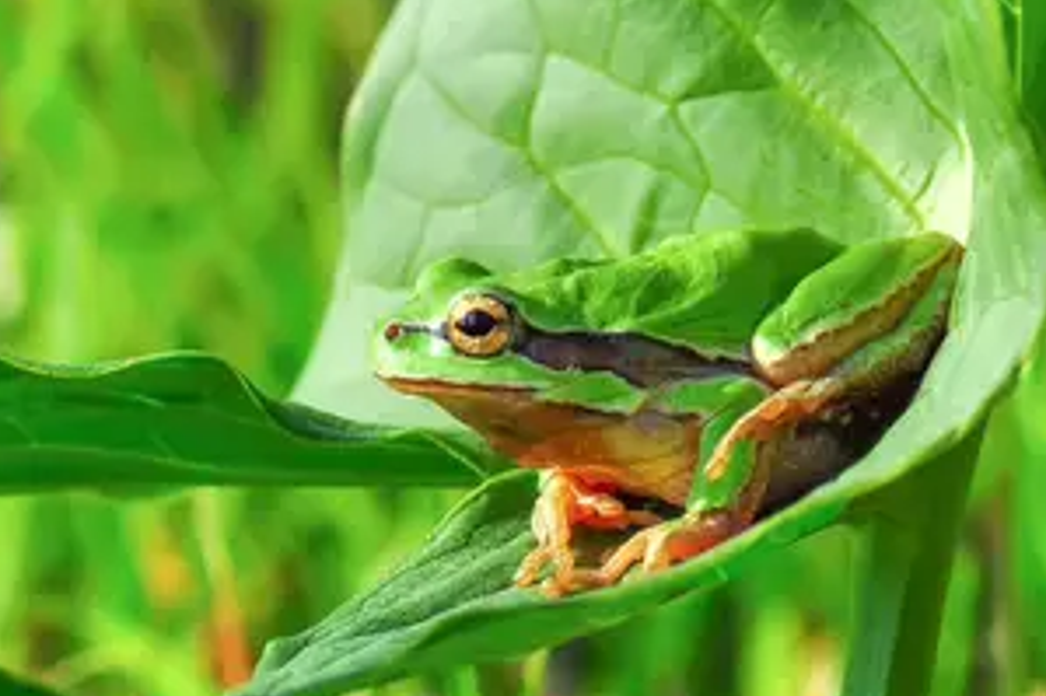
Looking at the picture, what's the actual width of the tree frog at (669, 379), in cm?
2.2 cm
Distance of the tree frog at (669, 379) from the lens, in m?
0.338 m
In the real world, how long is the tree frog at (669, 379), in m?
0.041 m
